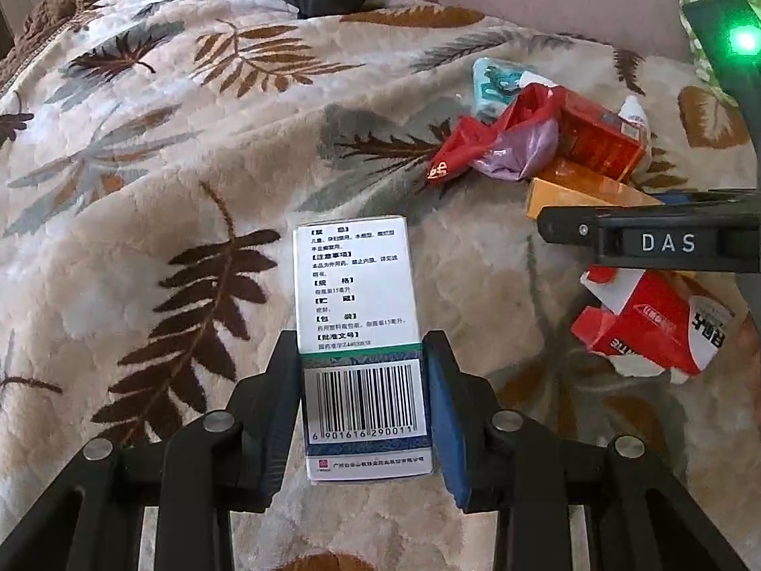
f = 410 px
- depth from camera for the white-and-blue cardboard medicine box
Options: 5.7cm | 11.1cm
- 11.1cm
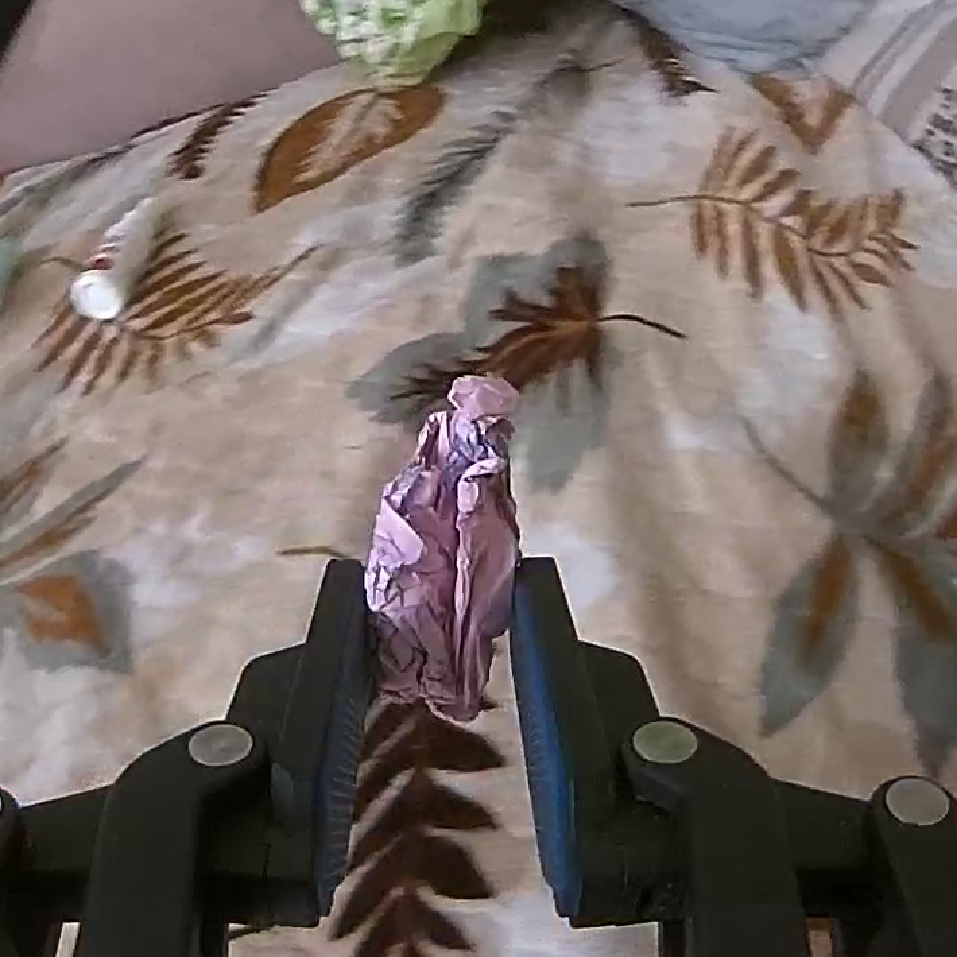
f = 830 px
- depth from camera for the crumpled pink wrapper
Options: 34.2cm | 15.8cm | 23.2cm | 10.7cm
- 10.7cm
